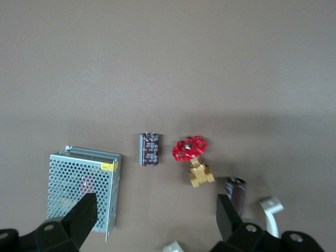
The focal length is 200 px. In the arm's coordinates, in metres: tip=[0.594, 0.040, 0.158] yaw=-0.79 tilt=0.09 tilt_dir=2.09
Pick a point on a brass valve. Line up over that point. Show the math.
Brass valve: pixel (201, 173)
Spot straight below the gripper: (171, 160)
Offset right in the picture: about 0.046 m
Offset up in the picture: about -0.015 m
Picture right, in the arm's axes = (cos(yaw), sin(yaw)) = (cos(-0.79), sin(-0.79)) = (0.704, -0.710)
Picture up, in the arm's axes = (-sin(yaw), cos(yaw)) = (0.710, 0.704)
Move = offset right * picture right + offset up * picture up = 0.046 * (0.704, -0.710) + (-0.015) * (0.710, 0.704) = (0.022, -0.043) m
Target = tip + move = (0.594, 0.040) + (0.022, -0.043) = (0.616, -0.003) m
Length of the move = sqrt(0.022^2 + (-0.043)^2) = 0.048 m
Lined up before the move (within 0.02 m)? 0.048 >= 0.02, so no
